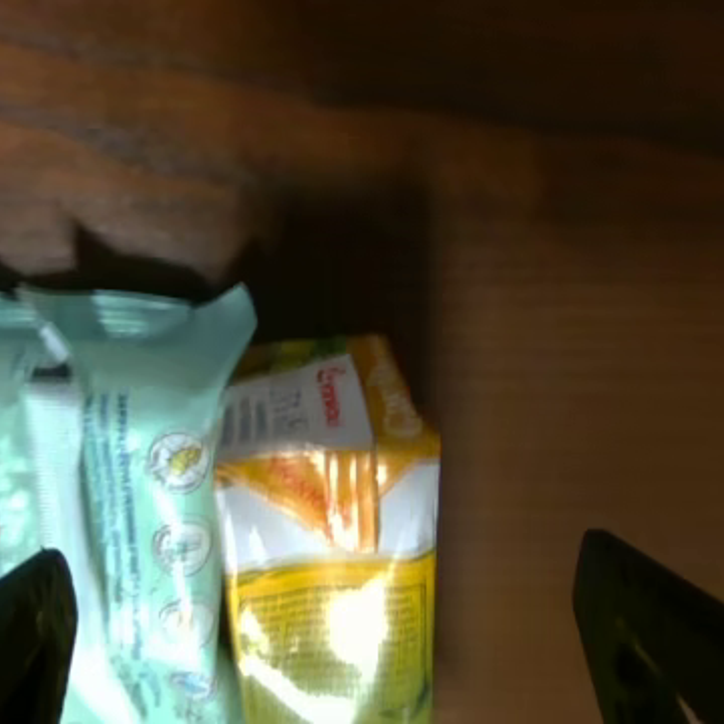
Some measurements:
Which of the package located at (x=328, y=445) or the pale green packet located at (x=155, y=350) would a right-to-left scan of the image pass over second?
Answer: the pale green packet
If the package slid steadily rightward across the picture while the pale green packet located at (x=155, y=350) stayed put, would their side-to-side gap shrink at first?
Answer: no
